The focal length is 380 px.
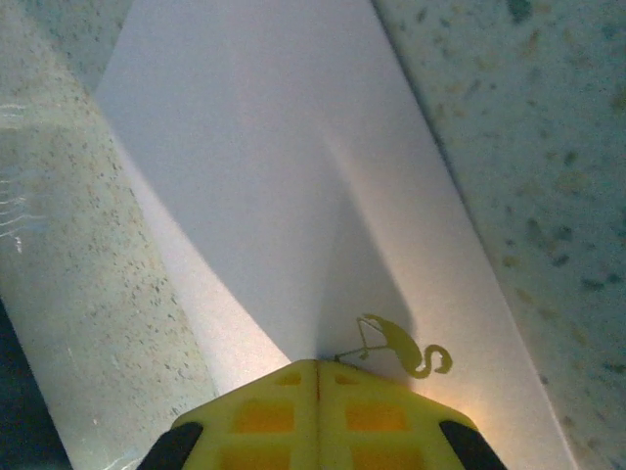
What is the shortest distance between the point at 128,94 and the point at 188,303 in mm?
72

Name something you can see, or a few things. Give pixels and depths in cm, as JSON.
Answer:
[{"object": "envelope", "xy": [293, 147], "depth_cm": 8.0}]

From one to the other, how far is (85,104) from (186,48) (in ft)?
0.26

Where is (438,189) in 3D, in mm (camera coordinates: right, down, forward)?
(20, -8, 61)

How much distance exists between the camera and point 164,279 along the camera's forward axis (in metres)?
0.14

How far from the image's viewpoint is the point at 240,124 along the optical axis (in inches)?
3.51

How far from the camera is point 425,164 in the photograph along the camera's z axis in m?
0.06

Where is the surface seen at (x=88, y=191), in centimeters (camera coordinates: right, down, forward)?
(-10.3, -2.2, 17.3)

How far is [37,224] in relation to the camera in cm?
26.3

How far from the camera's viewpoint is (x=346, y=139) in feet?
0.23

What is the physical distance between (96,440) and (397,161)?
41.6 centimetres

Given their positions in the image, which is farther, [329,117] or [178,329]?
[178,329]

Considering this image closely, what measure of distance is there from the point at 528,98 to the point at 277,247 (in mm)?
60

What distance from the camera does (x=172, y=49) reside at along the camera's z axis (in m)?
0.10

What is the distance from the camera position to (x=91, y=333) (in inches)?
9.73

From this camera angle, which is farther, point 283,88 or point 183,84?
point 183,84

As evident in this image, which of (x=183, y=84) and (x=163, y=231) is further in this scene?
(x=163, y=231)

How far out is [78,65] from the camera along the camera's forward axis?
0.14 metres
